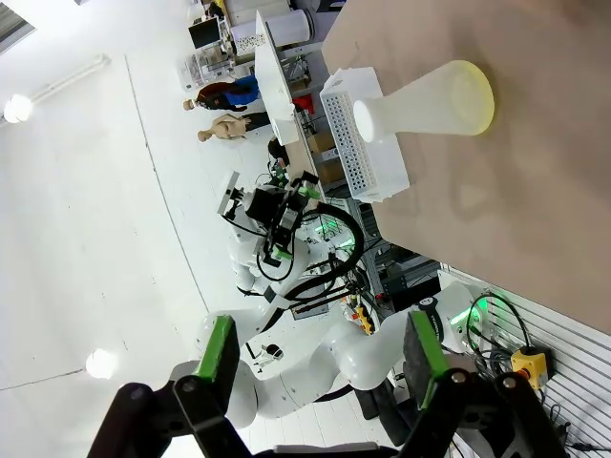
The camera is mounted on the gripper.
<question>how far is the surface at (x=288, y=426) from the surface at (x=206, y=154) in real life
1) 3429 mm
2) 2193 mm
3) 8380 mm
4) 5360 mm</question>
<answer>1</answer>
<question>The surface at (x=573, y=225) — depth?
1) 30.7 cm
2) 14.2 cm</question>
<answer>1</answer>
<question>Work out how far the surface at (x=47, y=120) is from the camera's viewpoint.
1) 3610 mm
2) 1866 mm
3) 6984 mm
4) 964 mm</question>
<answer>1</answer>
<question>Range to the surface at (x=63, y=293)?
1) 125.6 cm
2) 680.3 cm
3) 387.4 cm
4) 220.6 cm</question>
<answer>3</answer>
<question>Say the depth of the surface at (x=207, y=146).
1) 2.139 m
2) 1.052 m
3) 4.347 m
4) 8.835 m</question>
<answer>3</answer>
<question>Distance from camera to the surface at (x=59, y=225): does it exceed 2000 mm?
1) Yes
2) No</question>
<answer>1</answer>
